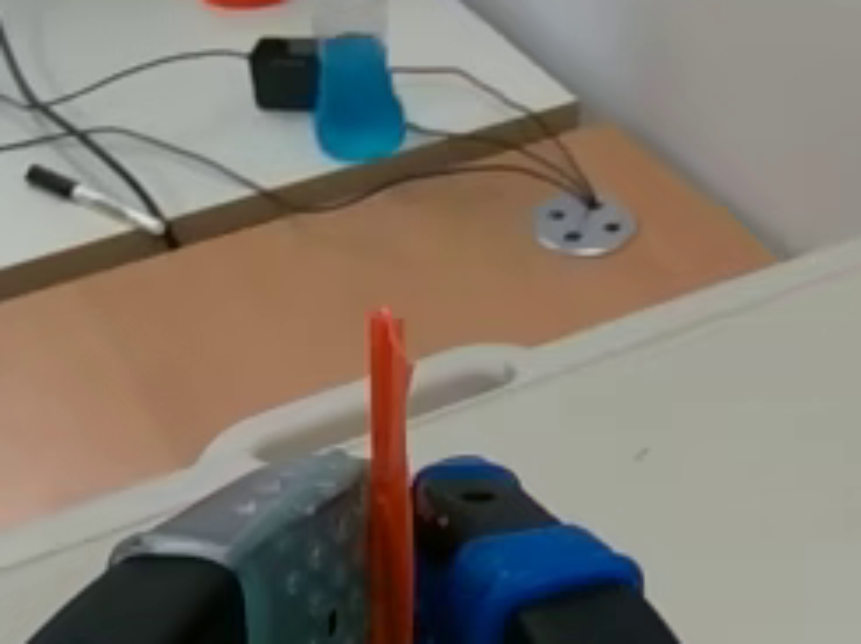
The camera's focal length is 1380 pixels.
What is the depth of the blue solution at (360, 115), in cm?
99.7
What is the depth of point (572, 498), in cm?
47.5
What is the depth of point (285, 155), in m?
1.036
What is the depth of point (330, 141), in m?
1.034
